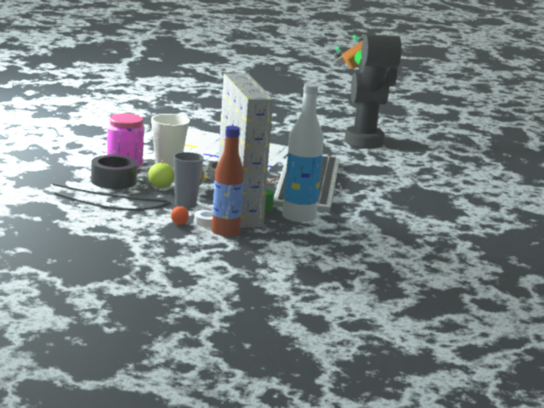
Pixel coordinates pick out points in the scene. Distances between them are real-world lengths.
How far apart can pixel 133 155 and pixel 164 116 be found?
0.478ft

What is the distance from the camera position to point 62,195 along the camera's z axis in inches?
111.94

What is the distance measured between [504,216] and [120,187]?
0.88 meters

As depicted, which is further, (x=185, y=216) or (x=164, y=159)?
(x=164, y=159)

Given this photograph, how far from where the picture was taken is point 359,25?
15.508ft

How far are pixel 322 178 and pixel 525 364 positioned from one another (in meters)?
0.92

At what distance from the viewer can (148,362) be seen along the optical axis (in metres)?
2.15

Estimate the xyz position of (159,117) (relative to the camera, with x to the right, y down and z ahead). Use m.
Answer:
(-0.273, -0.209, 3.106)

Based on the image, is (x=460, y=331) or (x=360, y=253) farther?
(x=360, y=253)

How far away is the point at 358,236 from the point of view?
275.9 cm

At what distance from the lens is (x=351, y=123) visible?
11.635ft

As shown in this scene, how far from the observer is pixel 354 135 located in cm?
333.7

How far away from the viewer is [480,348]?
2.30 metres

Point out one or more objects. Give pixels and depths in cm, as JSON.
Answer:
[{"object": "bottle", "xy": [229, 187], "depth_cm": 266.3}]

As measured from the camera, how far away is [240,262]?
2580mm

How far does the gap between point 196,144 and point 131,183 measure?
0.38 m

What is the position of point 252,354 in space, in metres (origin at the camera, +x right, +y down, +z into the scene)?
(-0.034, 0.260, 2.206)

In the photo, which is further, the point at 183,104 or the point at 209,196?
the point at 183,104
